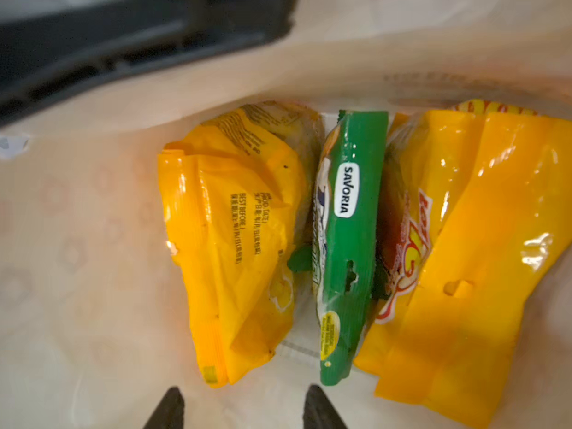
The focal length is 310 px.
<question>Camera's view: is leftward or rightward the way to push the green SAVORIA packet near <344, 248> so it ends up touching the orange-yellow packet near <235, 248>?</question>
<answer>Leftward</answer>
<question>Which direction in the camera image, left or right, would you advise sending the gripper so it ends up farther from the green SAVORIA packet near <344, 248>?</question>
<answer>Left</answer>
